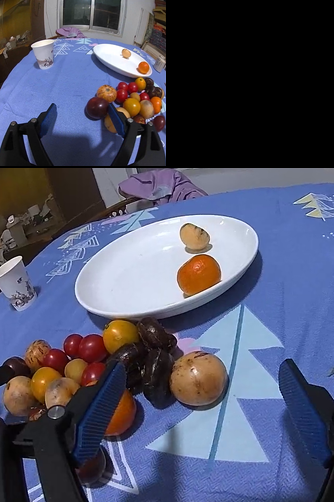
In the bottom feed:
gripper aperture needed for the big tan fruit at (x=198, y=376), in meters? 0.041m or so.
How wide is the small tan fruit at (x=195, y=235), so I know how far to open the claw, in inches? I'd put it at 1.8in.
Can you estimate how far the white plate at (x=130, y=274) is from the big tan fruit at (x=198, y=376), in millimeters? I get 232mm.
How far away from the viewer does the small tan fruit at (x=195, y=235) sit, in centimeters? Estimated at 34.1cm.
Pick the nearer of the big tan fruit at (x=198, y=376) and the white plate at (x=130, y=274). I'd say the big tan fruit.
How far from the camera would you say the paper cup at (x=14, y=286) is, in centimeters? 33.1cm from the camera.
